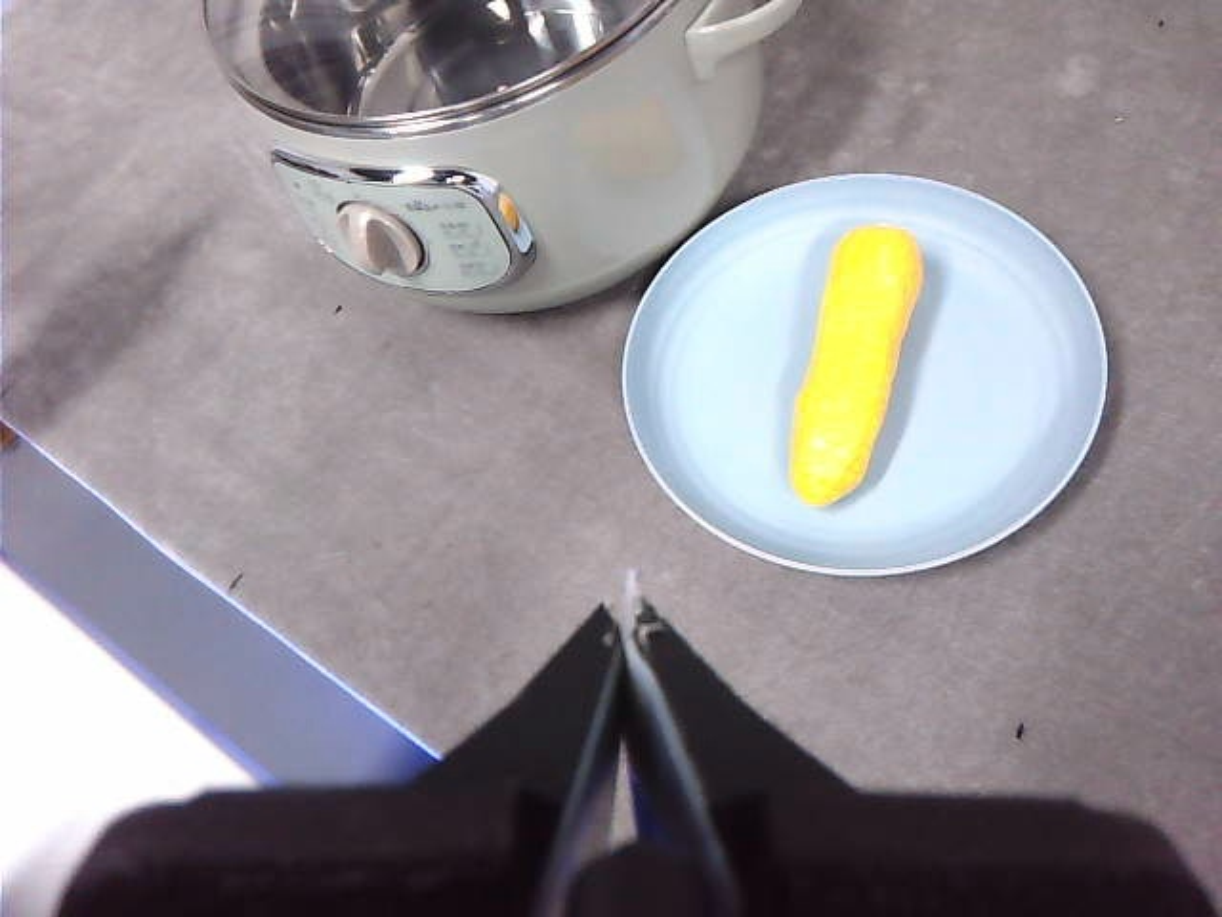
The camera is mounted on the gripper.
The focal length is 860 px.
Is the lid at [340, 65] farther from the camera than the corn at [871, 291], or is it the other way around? The lid.
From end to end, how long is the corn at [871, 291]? Around 13cm.
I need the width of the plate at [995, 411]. Around 20cm.
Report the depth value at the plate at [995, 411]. Around 36cm.
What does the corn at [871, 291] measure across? Around 3cm.
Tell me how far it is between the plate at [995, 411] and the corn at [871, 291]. Around 7cm.
